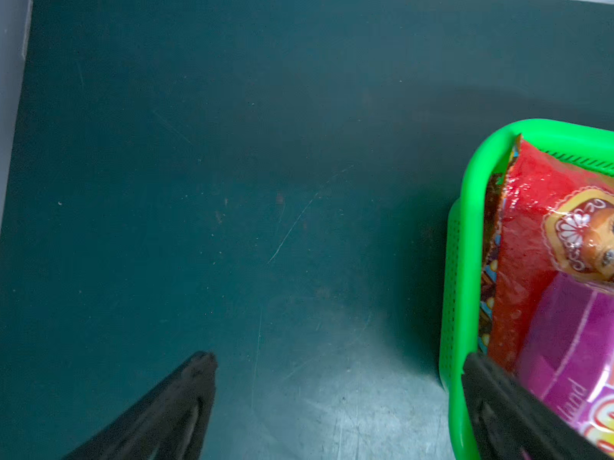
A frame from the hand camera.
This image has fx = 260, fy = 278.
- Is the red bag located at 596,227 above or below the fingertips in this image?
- Above.
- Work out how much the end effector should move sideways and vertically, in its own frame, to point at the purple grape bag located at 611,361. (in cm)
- 13.3 cm to the right, 2.5 cm down.
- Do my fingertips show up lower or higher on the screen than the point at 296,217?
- Lower.
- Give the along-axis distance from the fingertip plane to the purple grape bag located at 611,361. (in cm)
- 2.2 cm.
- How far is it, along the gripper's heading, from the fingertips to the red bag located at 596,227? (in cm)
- 9.0 cm.
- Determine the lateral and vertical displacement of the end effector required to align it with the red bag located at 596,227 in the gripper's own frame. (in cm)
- 17.1 cm to the right, 0.9 cm up.
